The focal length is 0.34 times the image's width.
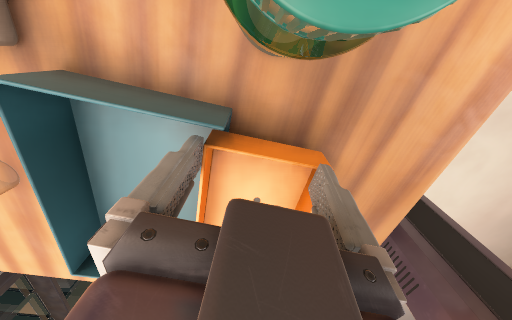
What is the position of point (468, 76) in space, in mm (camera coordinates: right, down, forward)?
(187, -74, 166)

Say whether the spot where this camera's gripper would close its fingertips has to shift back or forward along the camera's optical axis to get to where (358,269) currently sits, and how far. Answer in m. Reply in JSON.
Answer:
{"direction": "back", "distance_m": 0.089}

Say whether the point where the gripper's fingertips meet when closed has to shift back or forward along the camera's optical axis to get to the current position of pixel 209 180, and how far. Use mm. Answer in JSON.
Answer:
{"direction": "forward", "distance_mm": 43}

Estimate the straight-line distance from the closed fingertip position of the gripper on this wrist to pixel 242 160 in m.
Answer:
0.035

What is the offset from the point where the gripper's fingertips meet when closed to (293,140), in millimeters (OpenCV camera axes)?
(36, -24, 37)

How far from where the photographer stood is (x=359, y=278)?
66 mm

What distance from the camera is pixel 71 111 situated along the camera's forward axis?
6.96 inches

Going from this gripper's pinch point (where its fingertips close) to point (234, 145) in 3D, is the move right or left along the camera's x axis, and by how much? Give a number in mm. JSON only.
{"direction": "left", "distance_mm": 21}

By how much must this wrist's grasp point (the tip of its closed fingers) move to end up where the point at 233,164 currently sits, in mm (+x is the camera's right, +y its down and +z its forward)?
(-26, 1, 33)

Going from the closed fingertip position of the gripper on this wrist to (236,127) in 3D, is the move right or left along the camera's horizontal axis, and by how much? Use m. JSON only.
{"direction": "left", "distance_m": 0.022}

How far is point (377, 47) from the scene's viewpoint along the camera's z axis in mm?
155

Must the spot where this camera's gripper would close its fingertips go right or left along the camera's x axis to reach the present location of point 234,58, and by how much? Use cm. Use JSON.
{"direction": "left", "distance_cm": 2.1}

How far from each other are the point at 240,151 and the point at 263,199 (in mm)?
85

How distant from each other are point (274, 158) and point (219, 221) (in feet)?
0.409

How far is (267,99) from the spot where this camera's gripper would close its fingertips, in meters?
0.063

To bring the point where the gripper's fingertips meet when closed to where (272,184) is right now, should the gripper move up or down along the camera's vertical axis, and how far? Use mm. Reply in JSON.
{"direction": "down", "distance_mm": 23}

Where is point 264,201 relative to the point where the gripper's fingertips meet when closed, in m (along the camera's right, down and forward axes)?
(0.007, 0.044, 0.057)

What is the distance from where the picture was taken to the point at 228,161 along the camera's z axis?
19.0cm

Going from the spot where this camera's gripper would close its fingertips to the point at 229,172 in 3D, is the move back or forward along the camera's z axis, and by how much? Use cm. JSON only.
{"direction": "forward", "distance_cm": 3.8}

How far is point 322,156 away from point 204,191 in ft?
0.391
